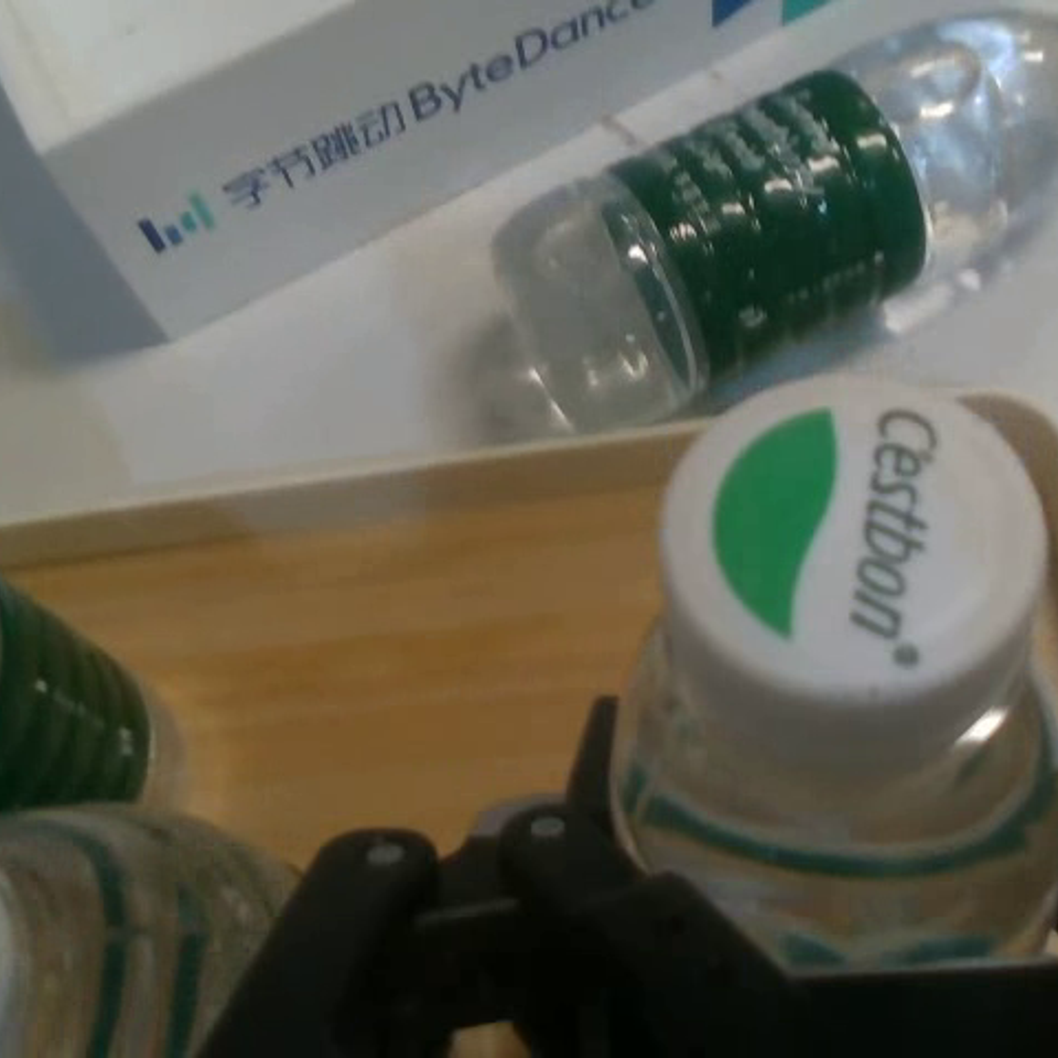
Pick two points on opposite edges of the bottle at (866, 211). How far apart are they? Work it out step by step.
Real size ~ 5.7 cm
Opposite edges: (804, 77), (901, 287)
Apparent size = sqrt((901 - 804)**2 + (287 - 77)**2) = 231 px
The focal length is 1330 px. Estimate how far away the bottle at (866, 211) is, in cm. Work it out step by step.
Distance from the camera = focal length * real size / apparent size = 1330 * 5.7 / 231 = 32.8 cm
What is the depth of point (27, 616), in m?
0.25
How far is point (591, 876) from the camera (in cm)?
12.1
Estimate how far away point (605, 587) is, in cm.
33.0
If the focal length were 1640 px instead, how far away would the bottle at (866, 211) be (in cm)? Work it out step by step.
Distance from the camera = focal length * real size / apparent size = 1640 * 5.7 / 231 = 40.5 cm
